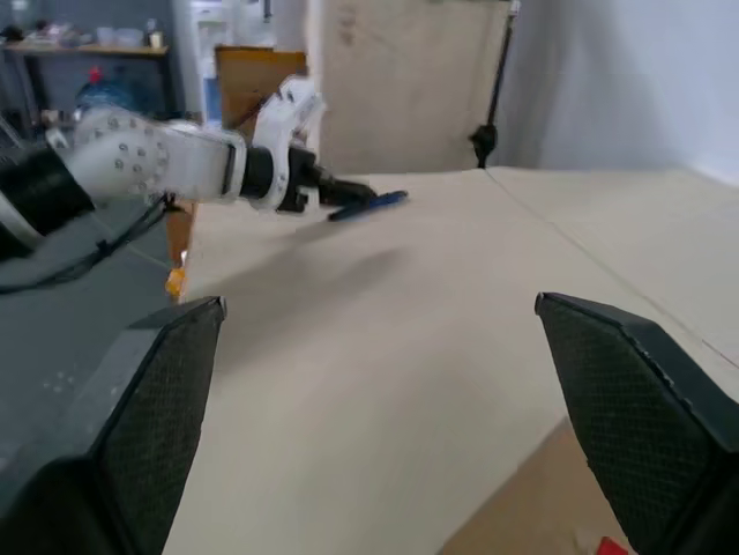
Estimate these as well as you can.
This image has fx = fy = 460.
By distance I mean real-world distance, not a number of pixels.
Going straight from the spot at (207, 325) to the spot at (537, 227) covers 524 mm.
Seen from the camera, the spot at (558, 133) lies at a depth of 1039 mm.
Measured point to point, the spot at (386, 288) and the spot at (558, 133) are 826 mm apart.
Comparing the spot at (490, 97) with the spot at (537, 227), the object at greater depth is the spot at (490, 97).
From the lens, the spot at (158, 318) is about 80 mm away.
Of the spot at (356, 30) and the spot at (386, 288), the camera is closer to the spot at (386, 288).
